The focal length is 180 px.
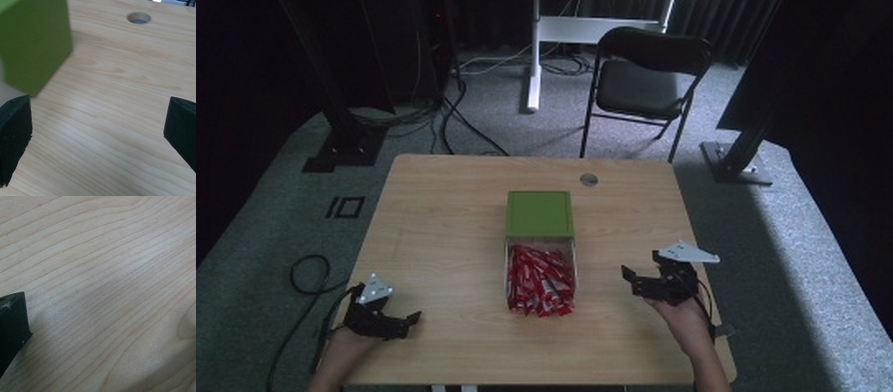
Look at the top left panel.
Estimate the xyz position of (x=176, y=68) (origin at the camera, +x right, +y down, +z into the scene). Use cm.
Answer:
(12.3, -4.7, 29.2)

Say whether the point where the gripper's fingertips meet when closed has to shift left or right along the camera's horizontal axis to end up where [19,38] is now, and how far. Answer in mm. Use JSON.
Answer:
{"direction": "left", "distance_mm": 83}

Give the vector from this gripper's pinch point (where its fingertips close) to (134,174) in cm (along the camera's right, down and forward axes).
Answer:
(4.1, 7.6, 8.2)

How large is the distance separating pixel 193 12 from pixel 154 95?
25.3cm

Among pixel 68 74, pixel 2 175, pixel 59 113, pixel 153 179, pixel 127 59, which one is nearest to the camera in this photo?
pixel 2 175

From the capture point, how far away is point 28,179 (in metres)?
0.19

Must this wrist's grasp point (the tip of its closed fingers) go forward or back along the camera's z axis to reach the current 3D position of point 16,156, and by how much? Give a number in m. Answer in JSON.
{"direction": "back", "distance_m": 0.038}

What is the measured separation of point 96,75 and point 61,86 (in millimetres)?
58

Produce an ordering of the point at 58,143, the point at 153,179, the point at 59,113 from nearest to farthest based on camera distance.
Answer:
1. the point at 153,179
2. the point at 58,143
3. the point at 59,113

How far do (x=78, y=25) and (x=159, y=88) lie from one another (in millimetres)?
217

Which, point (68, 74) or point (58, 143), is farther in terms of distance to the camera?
point (68, 74)

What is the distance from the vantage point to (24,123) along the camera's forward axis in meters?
0.08

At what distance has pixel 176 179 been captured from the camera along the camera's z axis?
0.633ft

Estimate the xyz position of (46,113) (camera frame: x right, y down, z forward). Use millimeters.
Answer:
(-70, 21, 239)

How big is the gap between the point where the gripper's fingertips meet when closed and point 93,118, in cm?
12.4

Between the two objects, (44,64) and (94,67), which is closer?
(44,64)

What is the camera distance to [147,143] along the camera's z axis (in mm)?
216

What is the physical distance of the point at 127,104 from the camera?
9.81 inches

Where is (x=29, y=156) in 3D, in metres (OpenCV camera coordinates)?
(-0.081, 0.069, 0.203)

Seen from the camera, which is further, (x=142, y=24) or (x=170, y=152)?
(x=142, y=24)

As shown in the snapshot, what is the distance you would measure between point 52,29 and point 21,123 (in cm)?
19.4

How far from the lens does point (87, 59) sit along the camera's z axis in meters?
0.30

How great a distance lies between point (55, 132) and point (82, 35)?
211mm

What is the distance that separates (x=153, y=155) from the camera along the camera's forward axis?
0.21 m

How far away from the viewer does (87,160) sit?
0.20 m

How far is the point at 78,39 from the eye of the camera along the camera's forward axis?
33.9 centimetres

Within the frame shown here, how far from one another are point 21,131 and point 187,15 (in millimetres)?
425
